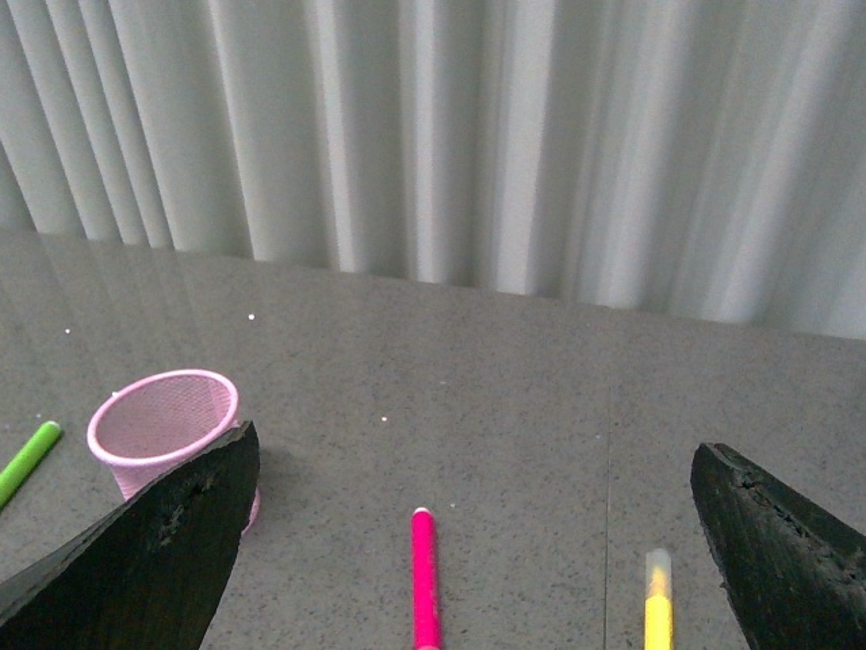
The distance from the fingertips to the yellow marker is 11.5 in.
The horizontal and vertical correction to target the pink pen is 0.5 in left and 9.2 in down.
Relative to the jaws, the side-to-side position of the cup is 7.8 in left.
